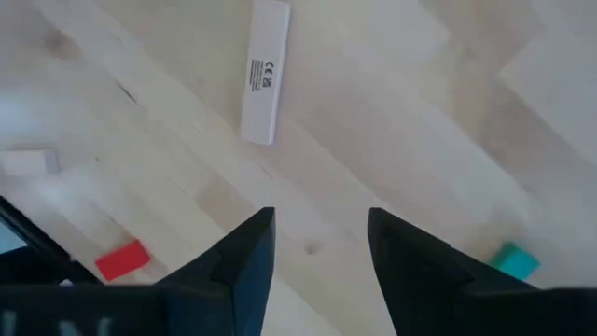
Prompt: If the gripper were lined up over the red block @ 129,258 but meant to reach the green block @ 513,260, which way should it shift in the image, left or right?
Response: right

Prompt: To line the green block @ 513,260 up vertically with the red block @ 129,258 in the picture, must the green block @ 513,260 slide to the left?
Response: yes

